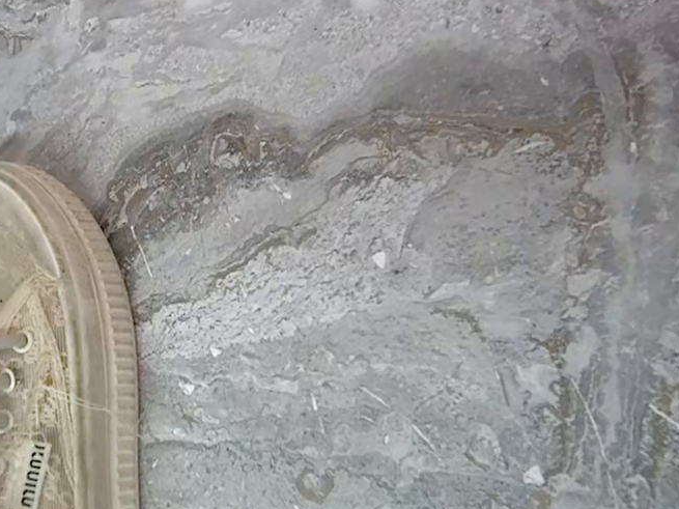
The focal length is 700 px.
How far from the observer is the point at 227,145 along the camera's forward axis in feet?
1.049

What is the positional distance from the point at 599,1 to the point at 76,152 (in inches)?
9.29

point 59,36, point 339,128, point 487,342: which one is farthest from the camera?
point 59,36

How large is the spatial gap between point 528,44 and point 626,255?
0.084 metres

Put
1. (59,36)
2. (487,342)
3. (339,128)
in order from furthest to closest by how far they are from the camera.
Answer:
(59,36), (339,128), (487,342)

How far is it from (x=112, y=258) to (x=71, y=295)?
0.036 metres

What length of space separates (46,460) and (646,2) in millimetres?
276

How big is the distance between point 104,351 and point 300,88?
0.140m

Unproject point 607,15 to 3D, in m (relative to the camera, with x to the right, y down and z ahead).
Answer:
(0.095, -0.085, 0.296)

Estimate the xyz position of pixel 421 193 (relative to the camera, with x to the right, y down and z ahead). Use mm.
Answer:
(29, -23, 297)

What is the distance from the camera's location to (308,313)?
0.297 metres

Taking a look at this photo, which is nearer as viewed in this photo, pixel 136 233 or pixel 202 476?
pixel 202 476

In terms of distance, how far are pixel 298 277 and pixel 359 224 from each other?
32 mm

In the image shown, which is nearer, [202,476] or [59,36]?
[202,476]

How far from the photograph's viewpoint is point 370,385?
286mm

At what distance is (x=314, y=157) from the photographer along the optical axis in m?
0.309

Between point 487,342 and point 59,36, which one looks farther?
point 59,36

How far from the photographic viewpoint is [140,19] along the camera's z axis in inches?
13.54

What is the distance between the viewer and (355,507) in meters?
0.278

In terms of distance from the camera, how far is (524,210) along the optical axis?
0.945ft

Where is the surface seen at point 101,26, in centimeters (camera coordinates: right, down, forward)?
(-12.7, -11.4, 34.9)

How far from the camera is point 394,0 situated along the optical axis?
316 mm

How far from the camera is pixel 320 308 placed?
29.6cm
